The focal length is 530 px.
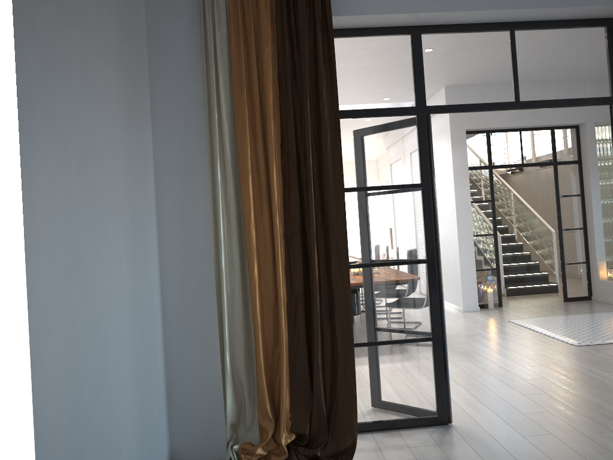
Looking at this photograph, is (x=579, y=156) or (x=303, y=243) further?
(x=579, y=156)

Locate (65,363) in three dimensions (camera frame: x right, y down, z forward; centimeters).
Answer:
(-79, 48, 173)

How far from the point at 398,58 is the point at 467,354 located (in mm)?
3181

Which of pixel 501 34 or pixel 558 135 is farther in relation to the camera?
pixel 558 135

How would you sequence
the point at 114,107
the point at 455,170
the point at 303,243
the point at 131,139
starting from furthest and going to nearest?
the point at 455,170, the point at 303,243, the point at 131,139, the point at 114,107

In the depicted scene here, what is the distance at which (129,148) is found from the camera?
8.91ft

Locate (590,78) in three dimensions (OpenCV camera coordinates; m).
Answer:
(1.98, -0.96, 3.70)

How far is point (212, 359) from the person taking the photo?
128 inches

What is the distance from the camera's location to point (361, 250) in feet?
11.7

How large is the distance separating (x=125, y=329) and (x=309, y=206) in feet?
4.14

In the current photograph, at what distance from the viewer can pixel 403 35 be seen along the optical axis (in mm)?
3619

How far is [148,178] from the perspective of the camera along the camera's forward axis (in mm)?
3104

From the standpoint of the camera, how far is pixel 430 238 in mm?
3579

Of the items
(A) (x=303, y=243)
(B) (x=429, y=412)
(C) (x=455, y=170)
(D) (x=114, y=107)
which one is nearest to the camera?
(D) (x=114, y=107)

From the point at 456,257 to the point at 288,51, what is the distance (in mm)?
5537

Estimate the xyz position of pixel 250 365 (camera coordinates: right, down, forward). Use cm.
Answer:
(-34, 91, 322)

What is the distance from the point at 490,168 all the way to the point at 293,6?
5665 mm

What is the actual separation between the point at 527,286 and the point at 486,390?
5410 millimetres

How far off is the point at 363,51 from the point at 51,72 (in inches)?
90.5

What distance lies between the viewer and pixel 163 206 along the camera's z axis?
326 cm

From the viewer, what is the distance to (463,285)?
784 centimetres

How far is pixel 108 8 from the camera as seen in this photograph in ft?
8.15

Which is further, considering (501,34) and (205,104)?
(501,34)
